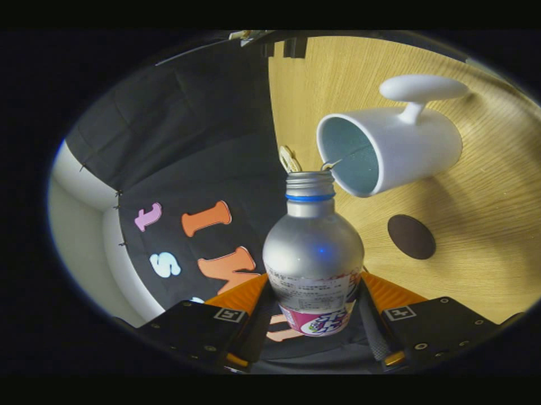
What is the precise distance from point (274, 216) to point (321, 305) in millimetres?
597

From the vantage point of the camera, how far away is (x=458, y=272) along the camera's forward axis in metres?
0.093

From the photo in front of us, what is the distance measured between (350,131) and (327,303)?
0.125 meters

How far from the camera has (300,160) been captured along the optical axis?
41.0 cm

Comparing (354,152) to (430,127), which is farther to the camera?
(354,152)

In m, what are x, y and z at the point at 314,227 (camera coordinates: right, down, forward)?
(0.022, 0.015, 0.091)

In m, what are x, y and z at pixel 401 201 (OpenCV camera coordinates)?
(0.134, -0.002, 0.156)

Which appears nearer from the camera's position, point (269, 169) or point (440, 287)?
point (440, 287)

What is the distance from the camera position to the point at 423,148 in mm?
67

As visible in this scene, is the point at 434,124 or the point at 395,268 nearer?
the point at 434,124

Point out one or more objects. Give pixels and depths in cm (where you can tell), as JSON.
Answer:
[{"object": "wooden table", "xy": [508, 225]}, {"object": "cup", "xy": [395, 148], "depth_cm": 6.7}, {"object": "bottle", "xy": [314, 253], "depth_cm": 8.5}]

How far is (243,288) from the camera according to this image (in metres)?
0.110

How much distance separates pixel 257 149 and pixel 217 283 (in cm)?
62.0

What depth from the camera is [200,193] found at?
28.30 inches

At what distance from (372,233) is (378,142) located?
22.1 centimetres

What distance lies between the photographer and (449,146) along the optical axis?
66 millimetres

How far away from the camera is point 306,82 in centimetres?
21.4

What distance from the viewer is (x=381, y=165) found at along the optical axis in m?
0.070
